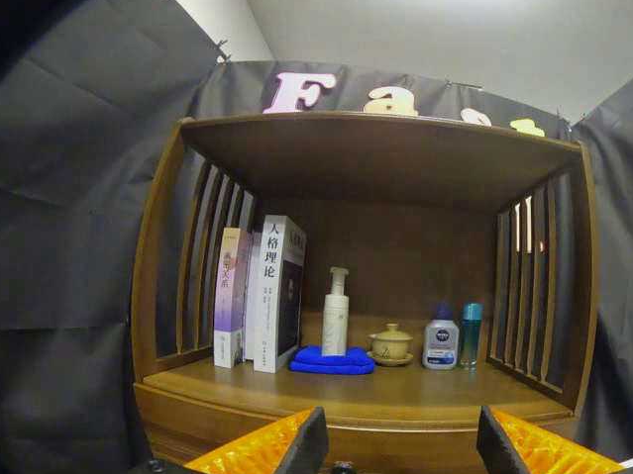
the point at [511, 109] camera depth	140.4 cm
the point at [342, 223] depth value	61.4 cm
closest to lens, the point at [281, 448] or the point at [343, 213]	The point at [281, 448]
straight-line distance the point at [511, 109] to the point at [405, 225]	139.9 cm
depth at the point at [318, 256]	59.7 cm
